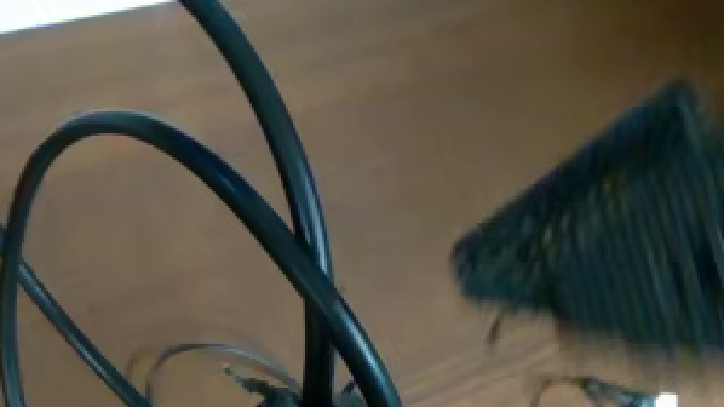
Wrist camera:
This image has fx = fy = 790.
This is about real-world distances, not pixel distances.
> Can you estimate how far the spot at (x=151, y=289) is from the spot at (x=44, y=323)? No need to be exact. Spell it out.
seventy-one millimetres
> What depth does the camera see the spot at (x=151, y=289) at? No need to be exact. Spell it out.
five hundred thirty-four millimetres
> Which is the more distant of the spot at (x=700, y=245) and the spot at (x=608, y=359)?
the spot at (x=608, y=359)
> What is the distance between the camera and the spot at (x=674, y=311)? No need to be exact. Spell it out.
one hundred fourteen millimetres
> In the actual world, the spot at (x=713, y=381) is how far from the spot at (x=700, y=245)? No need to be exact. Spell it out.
five hundred seventy-five millimetres
